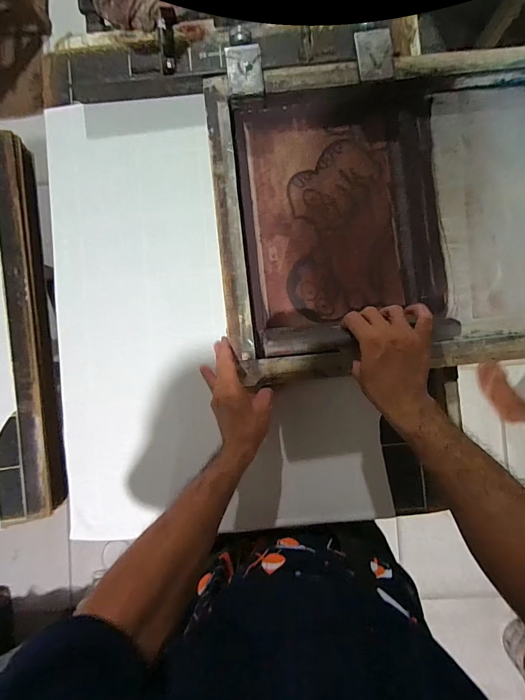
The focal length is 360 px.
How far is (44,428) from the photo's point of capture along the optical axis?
0.709 meters

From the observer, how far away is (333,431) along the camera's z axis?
0.563 metres

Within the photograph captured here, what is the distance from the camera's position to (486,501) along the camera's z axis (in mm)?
322

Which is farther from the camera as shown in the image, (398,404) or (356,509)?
(356,509)

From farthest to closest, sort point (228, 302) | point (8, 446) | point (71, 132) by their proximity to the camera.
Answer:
point (8, 446)
point (71, 132)
point (228, 302)

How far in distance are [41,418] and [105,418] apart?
22.7 cm

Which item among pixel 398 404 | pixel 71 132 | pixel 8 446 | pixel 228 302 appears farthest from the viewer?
pixel 8 446

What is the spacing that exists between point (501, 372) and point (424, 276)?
2.923 feet

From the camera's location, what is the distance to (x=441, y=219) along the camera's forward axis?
1.844 feet

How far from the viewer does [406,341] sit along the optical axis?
15.92 inches

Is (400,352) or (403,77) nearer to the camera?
(400,352)

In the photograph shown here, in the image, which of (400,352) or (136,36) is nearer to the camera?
(400,352)

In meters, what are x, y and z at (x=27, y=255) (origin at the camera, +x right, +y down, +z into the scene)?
(-0.486, -0.197, 0.738)

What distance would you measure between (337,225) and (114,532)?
0.591 meters

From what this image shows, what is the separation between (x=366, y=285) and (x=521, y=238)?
0.840ft

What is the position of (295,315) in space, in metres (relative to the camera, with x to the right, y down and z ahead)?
(0.052, -0.054, 0.558)

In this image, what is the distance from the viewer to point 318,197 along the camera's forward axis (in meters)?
0.566

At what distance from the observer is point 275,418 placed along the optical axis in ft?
1.820

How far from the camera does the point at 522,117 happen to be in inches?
22.22

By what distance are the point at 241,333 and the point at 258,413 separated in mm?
119

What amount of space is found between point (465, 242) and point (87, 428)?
673 mm

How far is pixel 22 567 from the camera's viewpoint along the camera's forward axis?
135.5cm

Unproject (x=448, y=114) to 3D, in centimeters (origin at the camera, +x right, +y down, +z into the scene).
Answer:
(29.6, -37.4, 56.6)
